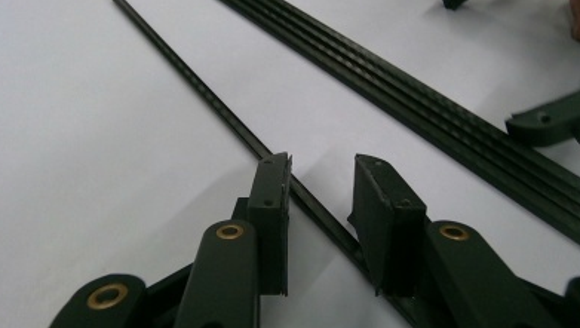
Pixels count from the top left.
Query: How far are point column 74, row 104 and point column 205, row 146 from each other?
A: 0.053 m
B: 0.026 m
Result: A: 0.053 m
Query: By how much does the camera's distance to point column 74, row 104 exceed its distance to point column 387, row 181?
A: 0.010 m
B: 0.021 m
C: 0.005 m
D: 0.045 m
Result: D: 0.045 m
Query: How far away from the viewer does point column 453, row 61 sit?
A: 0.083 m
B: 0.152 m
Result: B: 0.152 m
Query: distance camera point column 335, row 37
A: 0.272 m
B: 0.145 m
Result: B: 0.145 m
